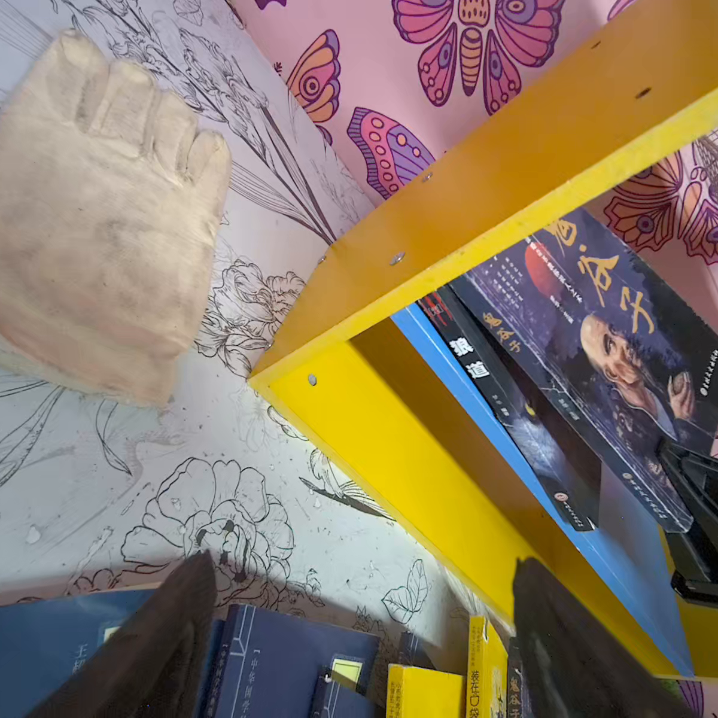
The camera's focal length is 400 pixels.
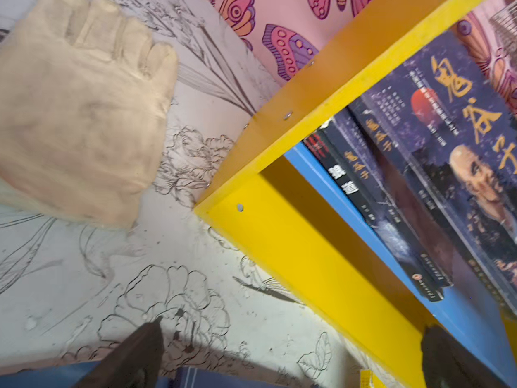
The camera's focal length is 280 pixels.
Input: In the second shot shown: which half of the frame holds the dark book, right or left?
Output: Right
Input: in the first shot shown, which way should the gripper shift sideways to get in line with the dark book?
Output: Right
